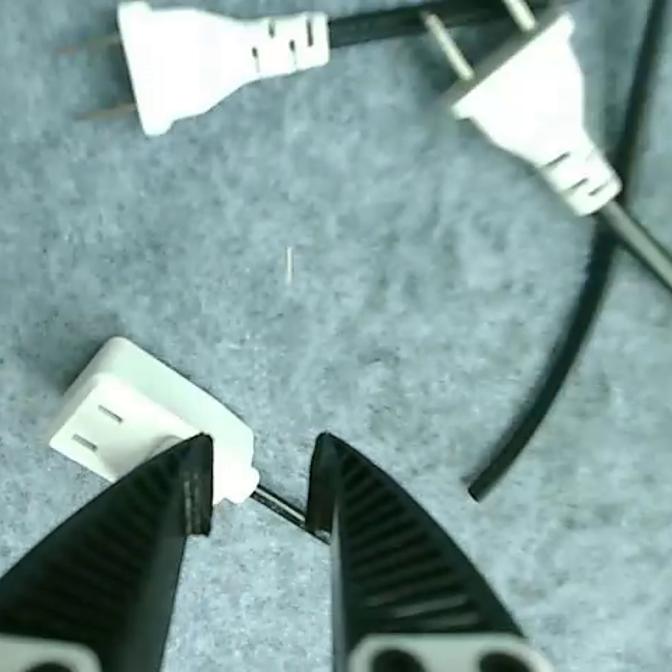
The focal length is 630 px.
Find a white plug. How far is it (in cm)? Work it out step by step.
Position in the image: (189, 56)
Opposite edges: (129, 71), (327, 24)
Size in the image = √((327 − 129)² + (71 − 24)²) = 204 px
Actual size ≈ 3.9 cm
Distance from the camera = focal length × actual size / size in the image = 630 × 3.9 / 204 = 12.0 cm
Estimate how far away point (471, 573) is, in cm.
9.0
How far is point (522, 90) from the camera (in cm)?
11.6
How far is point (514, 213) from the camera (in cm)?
13.9
